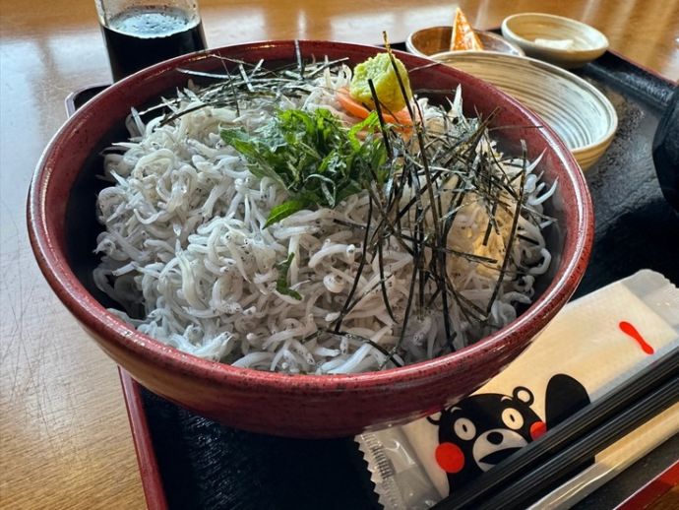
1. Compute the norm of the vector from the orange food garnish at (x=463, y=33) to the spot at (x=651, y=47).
About 18.4 cm.
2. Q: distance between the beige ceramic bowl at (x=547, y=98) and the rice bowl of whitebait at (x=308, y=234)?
I get 22.4 cm.
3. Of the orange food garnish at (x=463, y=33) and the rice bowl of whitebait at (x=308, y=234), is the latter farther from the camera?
no
